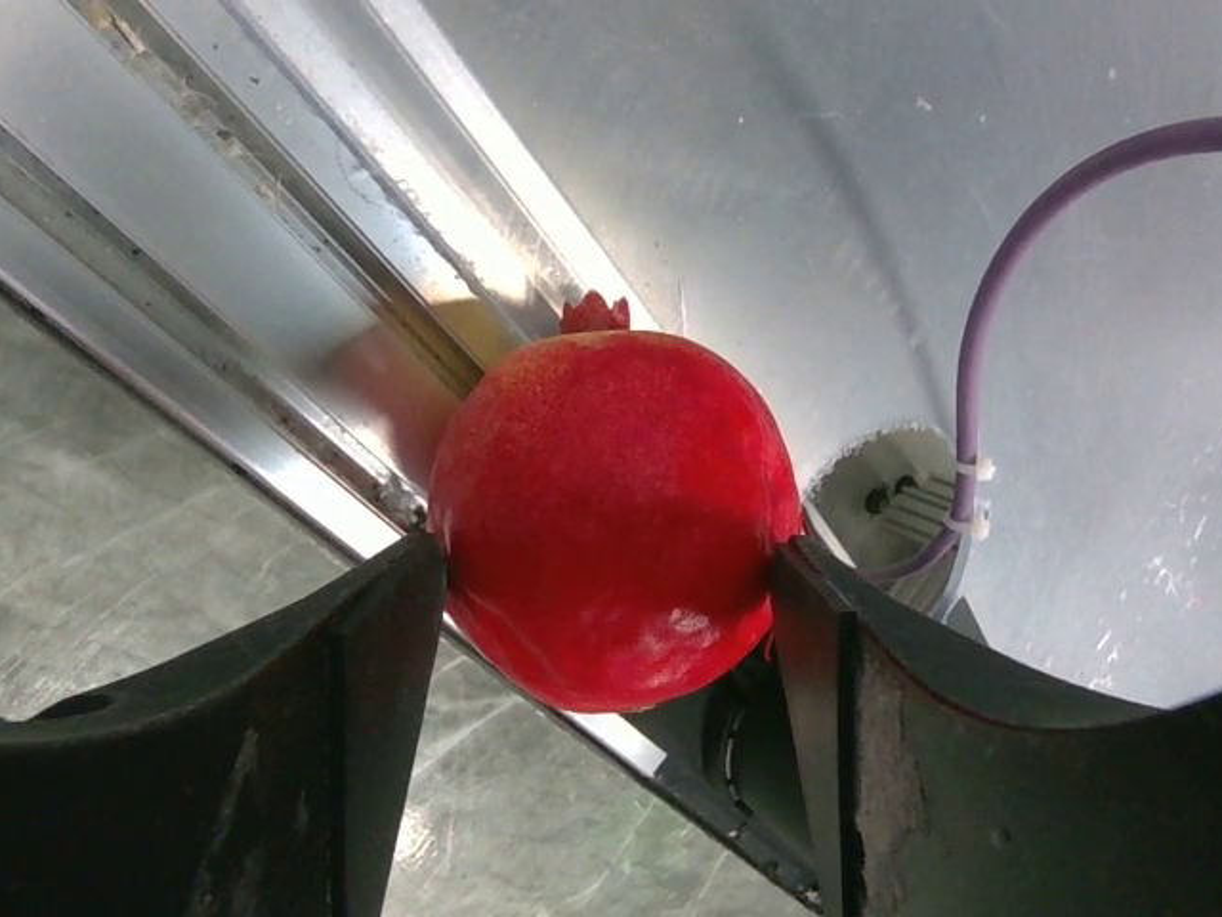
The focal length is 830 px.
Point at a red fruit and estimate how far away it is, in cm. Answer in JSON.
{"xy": [613, 482], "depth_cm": 13.5}
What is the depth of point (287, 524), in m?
0.172
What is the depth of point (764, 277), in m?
0.219
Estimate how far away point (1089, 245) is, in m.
0.300
